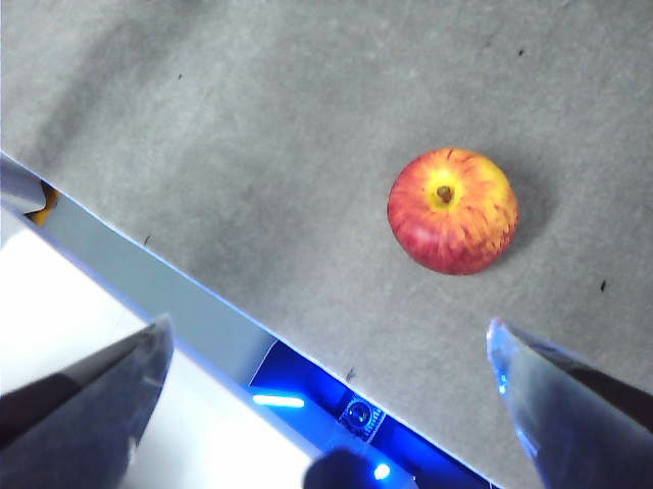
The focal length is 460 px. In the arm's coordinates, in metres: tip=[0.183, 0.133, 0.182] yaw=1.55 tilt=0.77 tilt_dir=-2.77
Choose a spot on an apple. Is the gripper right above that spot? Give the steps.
Apple: pixel (452, 211)
Going straight down, the gripper lands at: (427, 370)
Gap right in the image: about 0.027 m
Gap up in the image: about 0.079 m
Image right, in the arm's axes = (cos(yaw), sin(yaw)) = (cos(1.55), sin(1.55)) = (0.021, 1.000)
Image up, in the arm's axes = (-sin(yaw), cos(yaw)) = (-1.000, 0.021)
Move = gap right * image right + gap up * image up = 0.027 * (0.021, 1.000) + 0.079 * (-1.000, 0.021) = (-0.078, 0.029) m
Target = tip + move = (0.183, 0.133) + (-0.078, 0.029) = (0.105, 0.162) m
Distance to move = sqrt((-0.078)^2 + 0.029^2) = 0.083 m
Lined up (within 0.02 m)? 0.083 >= 0.02, so no
